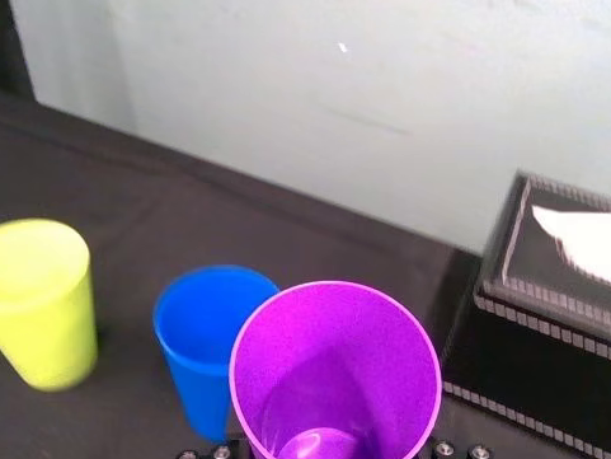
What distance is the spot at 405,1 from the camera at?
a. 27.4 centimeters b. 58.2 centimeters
b
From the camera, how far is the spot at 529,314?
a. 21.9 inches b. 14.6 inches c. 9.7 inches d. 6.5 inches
c
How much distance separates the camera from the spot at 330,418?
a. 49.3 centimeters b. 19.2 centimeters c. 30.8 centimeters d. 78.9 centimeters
b
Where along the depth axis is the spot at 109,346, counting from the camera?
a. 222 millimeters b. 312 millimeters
b
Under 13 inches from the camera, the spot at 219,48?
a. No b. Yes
a
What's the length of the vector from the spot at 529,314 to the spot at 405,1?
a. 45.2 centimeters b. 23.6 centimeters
a
